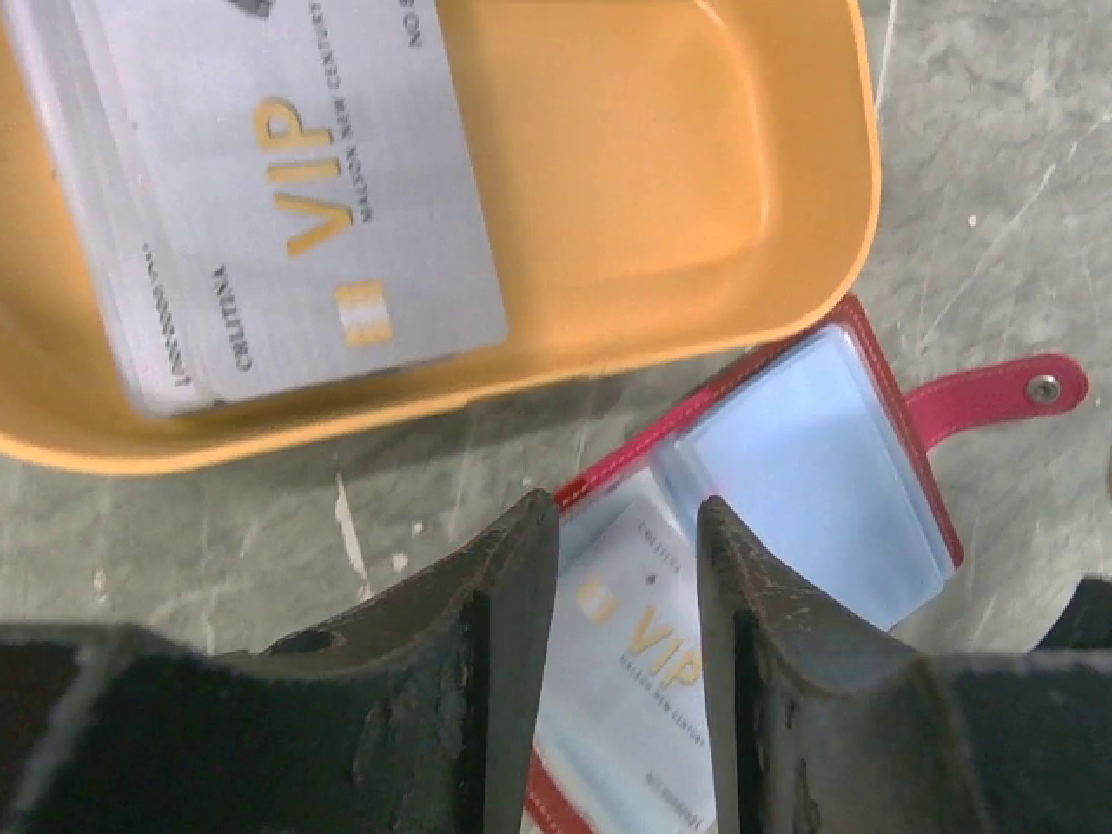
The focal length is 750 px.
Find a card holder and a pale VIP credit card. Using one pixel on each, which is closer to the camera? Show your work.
Card holder: at (798, 438), depth ≈ 22.0 cm
Pale VIP credit card: at (251, 120), depth ≈ 12.9 cm
Comparison: 12.9 < 22.0
Closer: pale VIP credit card
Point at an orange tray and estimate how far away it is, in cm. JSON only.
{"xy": [671, 129], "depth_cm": 19.6}
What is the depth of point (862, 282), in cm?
23.4
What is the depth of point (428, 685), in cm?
6.7
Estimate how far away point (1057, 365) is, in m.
0.277
